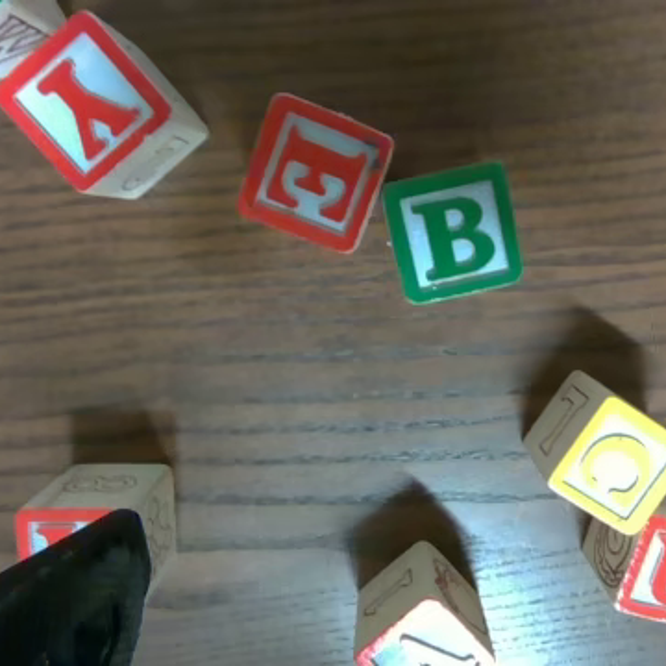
If the block located at column 320, row 163 were nudged slightly to the right from the camera's view, would the block located at column 320, row 163 and the yellow-faced cube located at column 611, row 461 end up further apart or closer together?
=> Closer together
If the yellow-faced cube located at column 611, row 461 slid into the block located at column 320, row 163, which way would the block located at column 320, row 163 get knocked from the camera's view, right or left?
=> Left
Reading the image from its top edge downward, does the green-bordered cube located at column 446, row 209 come before the yellow-faced cube located at column 611, row 461?
=> Yes
